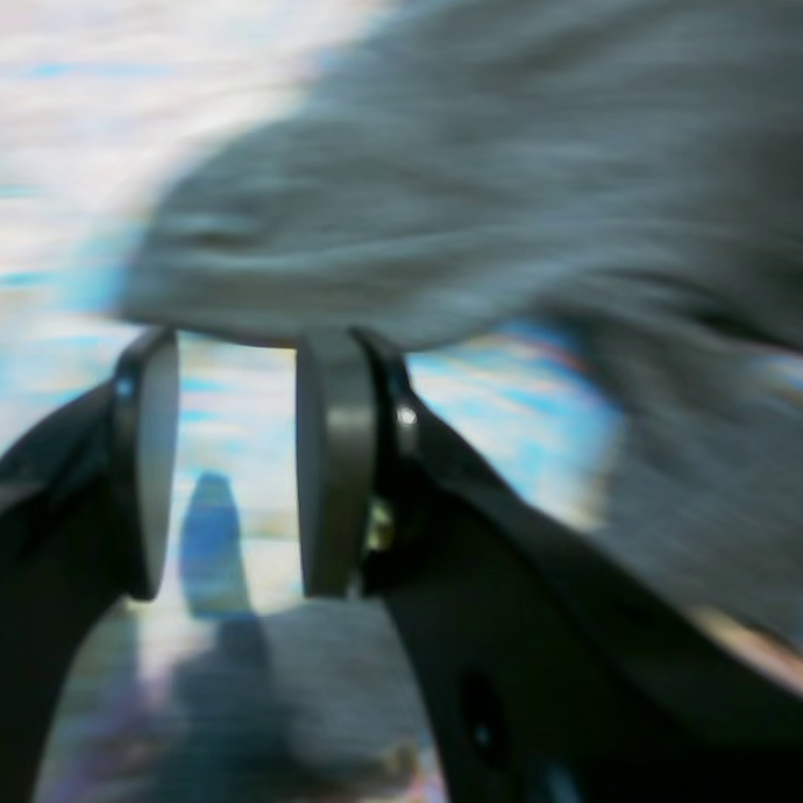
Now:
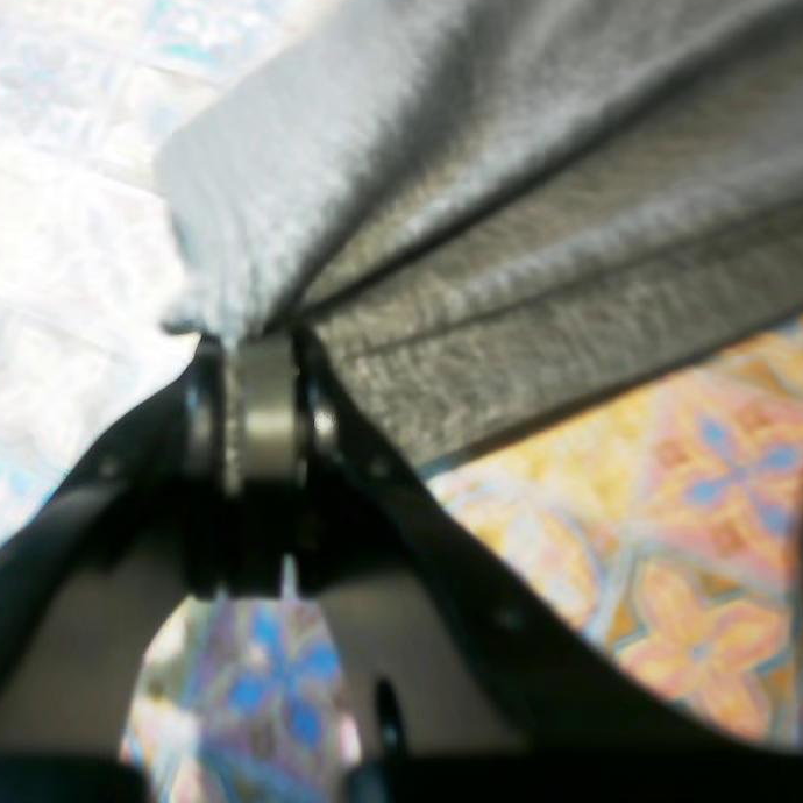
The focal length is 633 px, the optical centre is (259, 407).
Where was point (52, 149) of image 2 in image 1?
out of view
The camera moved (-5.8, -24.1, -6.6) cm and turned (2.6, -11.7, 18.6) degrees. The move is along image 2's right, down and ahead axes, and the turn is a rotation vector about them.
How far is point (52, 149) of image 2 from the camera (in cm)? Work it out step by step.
In image 1: out of view, so can't triangulate
Depth ≈ 40.6 cm
